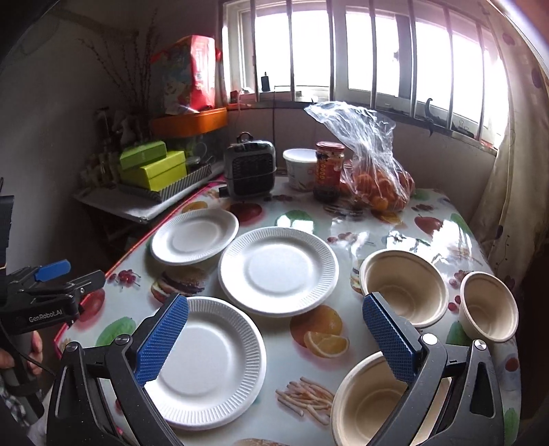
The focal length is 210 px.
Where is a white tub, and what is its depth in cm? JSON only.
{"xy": [300, 168], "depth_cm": 49.7}
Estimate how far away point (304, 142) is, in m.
0.701
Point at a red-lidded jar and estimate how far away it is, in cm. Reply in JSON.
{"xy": [328, 172], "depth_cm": 44.3}
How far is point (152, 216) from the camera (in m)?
0.497
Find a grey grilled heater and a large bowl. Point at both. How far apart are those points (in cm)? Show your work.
Grey grilled heater: pixel (250, 172), depth ≈ 45.7 cm
Large bowl: pixel (403, 286), depth ≈ 26.3 cm
Gap across the image ≈ 32.5 cm
Depth gap = 45.7 - 26.3 = 19.4 cm
Straight-line distance = √(gap across the image² + depth gap²) = √(32.5² + 19.4²) = 37.8 cm
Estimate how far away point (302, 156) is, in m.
0.503
